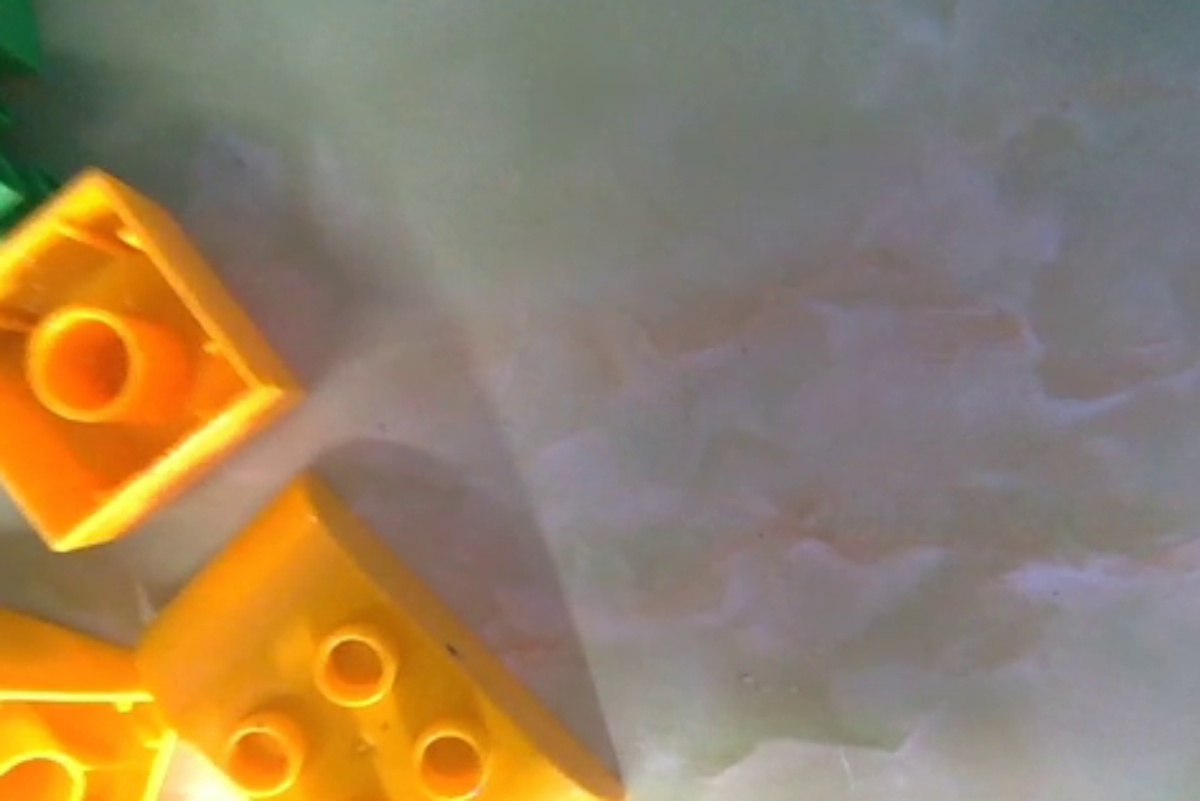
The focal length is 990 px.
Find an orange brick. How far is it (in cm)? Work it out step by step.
Pixel: (87, 357)
Edge pixels: (3, 244), (187, 481)
Span in the image = √((187 − 3)² + (481 − 244)²) = 300 px
Actual span ≈ 3.4 cm
Distance from the camera = focal length × actual span ÷ span in the image = 990 × 3.4 ÷ 300 = 11.2 cm
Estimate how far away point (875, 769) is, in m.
0.14
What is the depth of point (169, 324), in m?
0.12
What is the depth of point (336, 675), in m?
0.12
